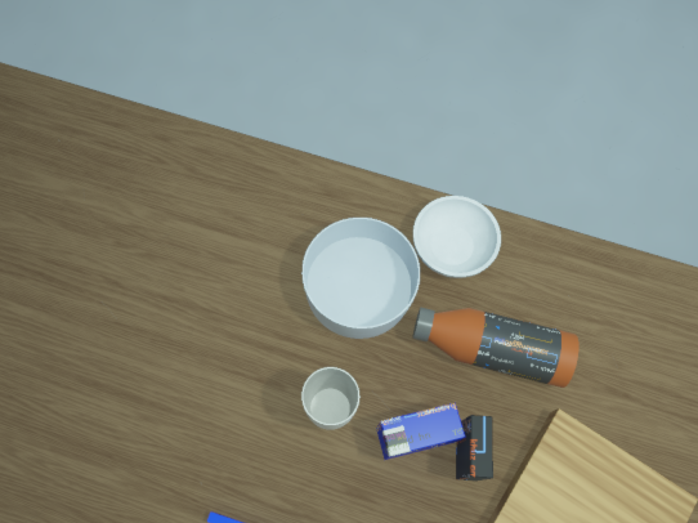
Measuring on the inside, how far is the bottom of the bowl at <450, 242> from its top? approx. 0.025m
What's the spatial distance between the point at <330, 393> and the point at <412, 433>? approx. 0.093m
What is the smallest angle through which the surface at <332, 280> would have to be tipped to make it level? approx. 0 deg
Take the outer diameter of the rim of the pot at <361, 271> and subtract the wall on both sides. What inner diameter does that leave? approx. 0.104m
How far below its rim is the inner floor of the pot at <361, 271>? approx. 0.040m
